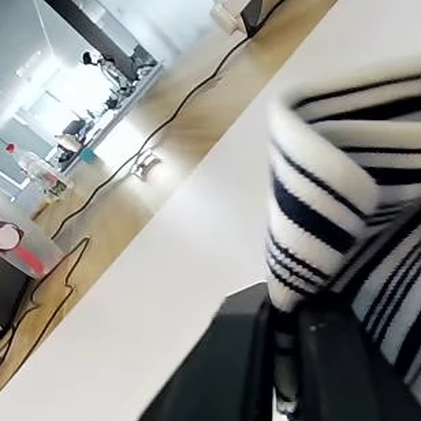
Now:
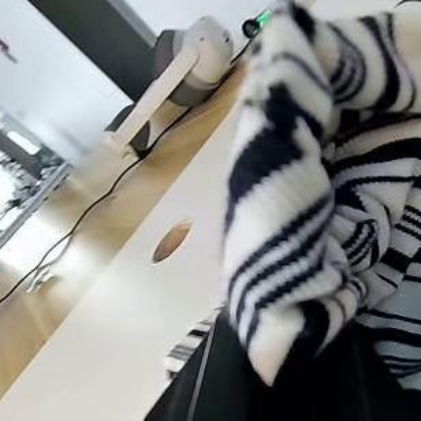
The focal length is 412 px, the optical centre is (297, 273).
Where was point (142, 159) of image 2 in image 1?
[251, 36]
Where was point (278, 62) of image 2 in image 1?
moved
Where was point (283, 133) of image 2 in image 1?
moved
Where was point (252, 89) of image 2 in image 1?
moved
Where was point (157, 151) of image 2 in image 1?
[269, 25]
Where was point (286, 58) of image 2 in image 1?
moved
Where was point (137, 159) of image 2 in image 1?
[246, 36]
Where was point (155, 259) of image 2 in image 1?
hidden
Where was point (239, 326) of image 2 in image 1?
moved
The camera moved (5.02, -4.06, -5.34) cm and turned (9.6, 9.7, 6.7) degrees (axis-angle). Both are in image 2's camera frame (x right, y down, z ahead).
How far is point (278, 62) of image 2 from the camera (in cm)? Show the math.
Same point in image 1: it moved, so can't triangulate
Depth by eye ~ 7.2 cm
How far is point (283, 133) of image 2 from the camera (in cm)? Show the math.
Same point in image 1: it moved, so can't triangulate
Depth by eye ~ 6.6 cm
